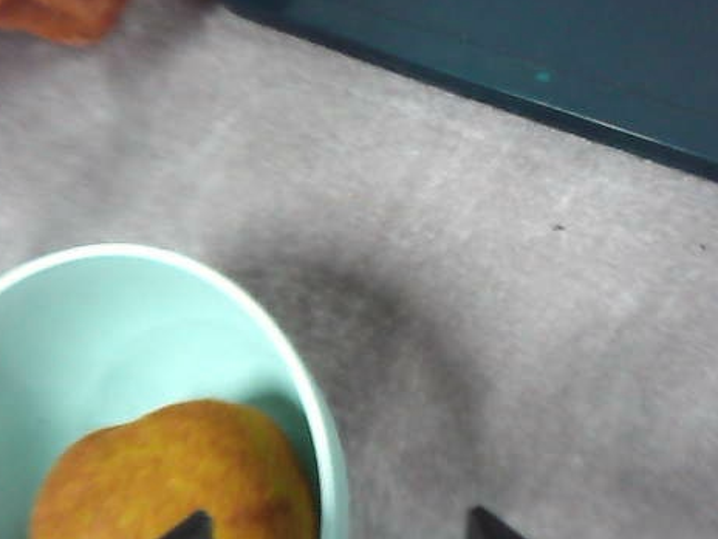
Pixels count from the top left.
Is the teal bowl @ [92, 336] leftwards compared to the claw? Yep
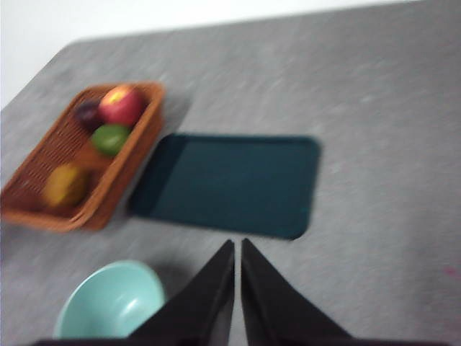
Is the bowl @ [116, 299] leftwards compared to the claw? Yep
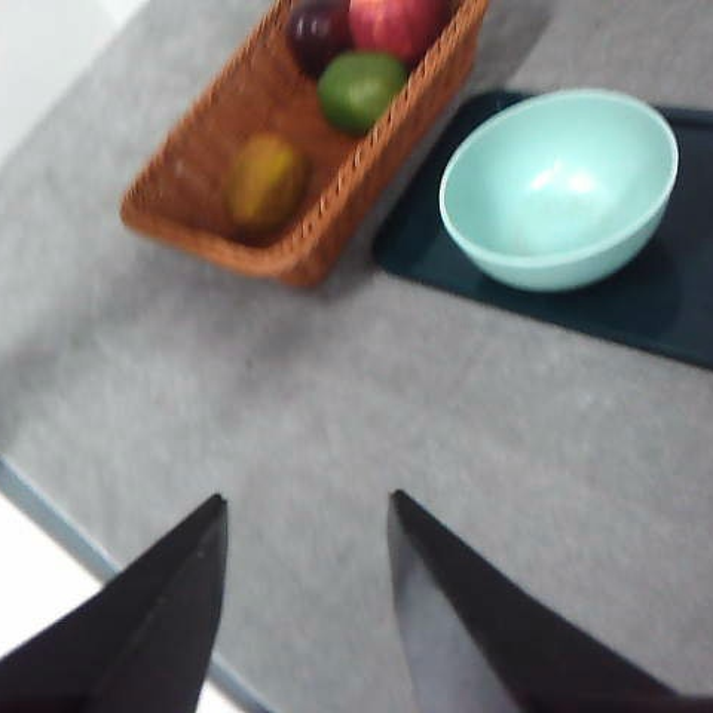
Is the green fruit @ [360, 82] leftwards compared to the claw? Nope
